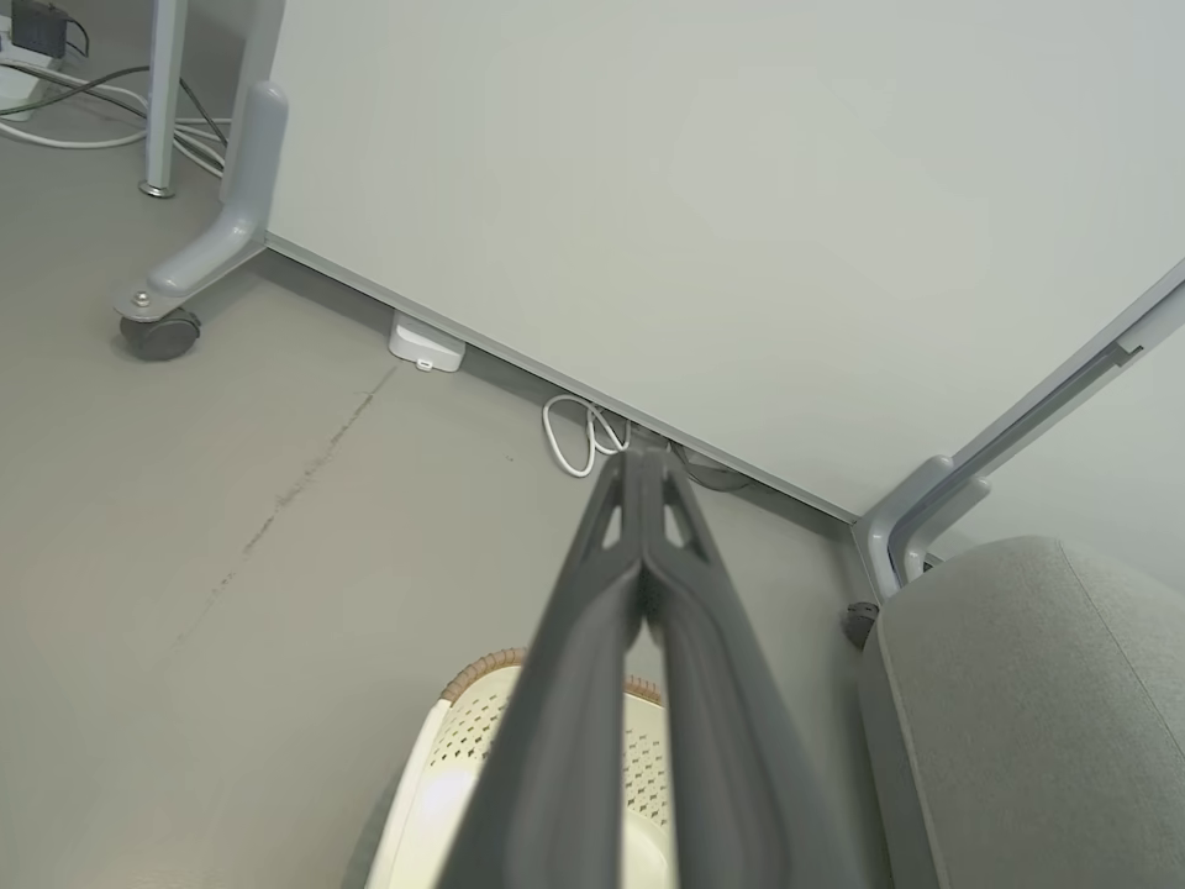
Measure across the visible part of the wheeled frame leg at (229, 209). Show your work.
Physical size ~ 28.1 cm
Opposite edges: (136, 353), (286, 123)
Apparent size = sqrt((286 - 136)**2 + (353 - 123)**2) = 275 px
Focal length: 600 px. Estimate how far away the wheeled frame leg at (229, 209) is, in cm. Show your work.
Depth = focal length * physical size / apparent size = 600 * 28.1 / 275 = 61.3 cm
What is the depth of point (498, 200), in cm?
66.7
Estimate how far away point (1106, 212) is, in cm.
65.0
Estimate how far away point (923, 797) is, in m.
0.549
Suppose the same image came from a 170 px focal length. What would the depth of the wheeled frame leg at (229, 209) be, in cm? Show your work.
Depth = focal length * physical size / apparent size = 170 * 28.1 / 275 = 17.4 cm
